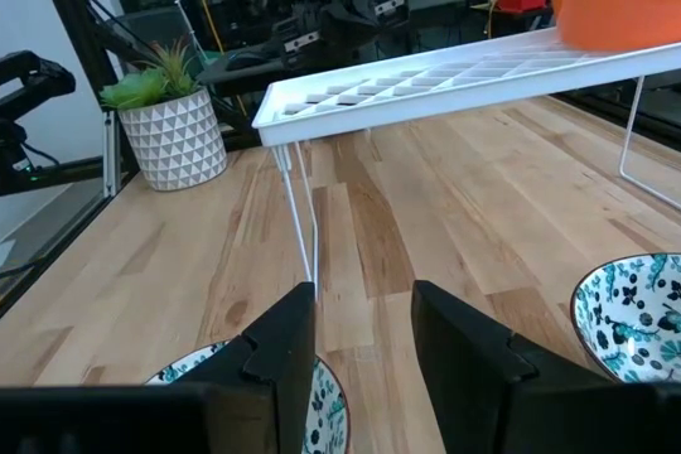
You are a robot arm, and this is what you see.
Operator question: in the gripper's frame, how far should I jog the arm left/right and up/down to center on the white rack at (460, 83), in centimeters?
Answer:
right 7.9 cm and up 5.0 cm
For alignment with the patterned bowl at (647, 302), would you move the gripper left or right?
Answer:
right
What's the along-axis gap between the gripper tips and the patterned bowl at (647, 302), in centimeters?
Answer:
~10.7 cm
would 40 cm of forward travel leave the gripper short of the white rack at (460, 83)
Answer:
no
